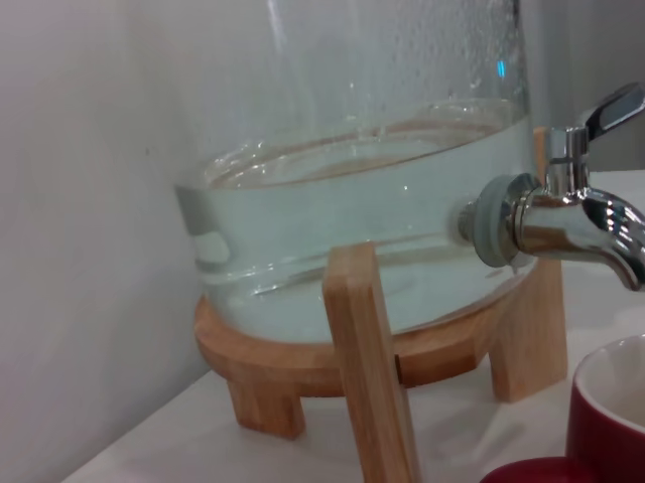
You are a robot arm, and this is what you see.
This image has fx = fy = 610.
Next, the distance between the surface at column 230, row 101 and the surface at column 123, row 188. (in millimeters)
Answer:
Looks like 147 mm.
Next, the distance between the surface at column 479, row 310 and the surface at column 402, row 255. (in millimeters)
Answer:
Looks like 36 mm.
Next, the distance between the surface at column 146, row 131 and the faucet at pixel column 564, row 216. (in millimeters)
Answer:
Looks like 274 mm.
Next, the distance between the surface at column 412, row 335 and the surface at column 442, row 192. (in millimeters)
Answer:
Looks like 50 mm.
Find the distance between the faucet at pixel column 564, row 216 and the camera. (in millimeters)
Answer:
Somewhere near 198 mm.
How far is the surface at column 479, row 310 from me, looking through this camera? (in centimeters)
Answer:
Somewhere near 22.0 cm.
